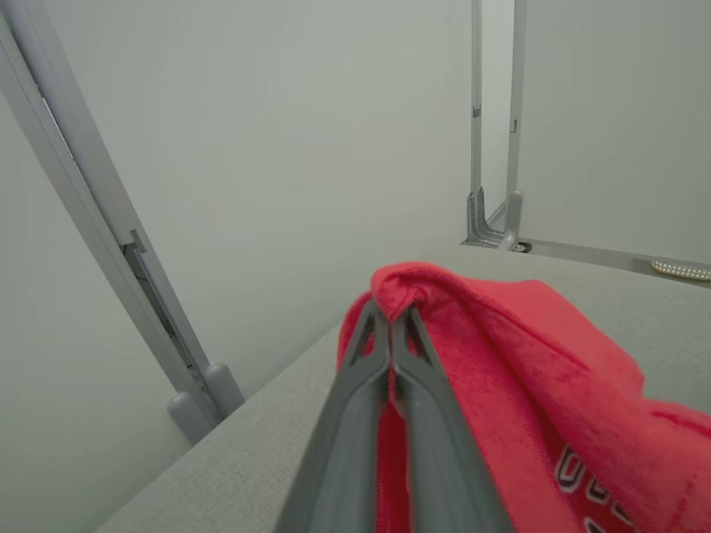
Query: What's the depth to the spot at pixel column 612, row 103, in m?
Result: It's 0.779 metres away.
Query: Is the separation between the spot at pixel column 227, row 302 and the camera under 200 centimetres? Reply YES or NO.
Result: YES
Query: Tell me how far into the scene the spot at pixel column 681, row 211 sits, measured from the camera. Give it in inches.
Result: The camera is 30.3 inches from the spot at pixel column 681, row 211.
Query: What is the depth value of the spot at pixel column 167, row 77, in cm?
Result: 48.9 centimetres from the camera.
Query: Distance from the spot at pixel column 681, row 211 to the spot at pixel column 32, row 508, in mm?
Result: Looks like 1281 millimetres.
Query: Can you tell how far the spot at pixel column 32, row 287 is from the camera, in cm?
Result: It's 43.4 centimetres away.
